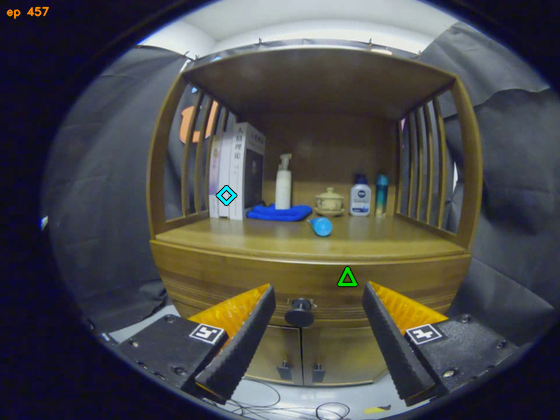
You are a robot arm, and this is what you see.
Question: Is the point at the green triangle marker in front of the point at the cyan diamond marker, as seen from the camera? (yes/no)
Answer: Yes.

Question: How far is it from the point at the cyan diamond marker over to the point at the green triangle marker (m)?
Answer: 0.382 metres.

